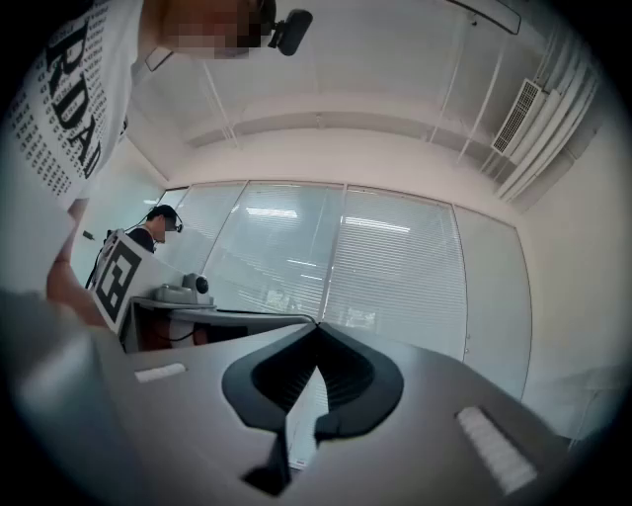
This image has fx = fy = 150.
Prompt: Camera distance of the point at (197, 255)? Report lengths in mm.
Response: About 1170 millimetres from the camera.

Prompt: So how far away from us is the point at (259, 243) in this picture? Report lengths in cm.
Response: Around 115.1 centimetres.

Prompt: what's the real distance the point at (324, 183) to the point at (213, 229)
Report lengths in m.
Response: Close to 1.142 metres.

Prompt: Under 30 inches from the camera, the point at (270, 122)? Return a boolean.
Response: false

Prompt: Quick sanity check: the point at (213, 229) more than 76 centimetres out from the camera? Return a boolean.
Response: true

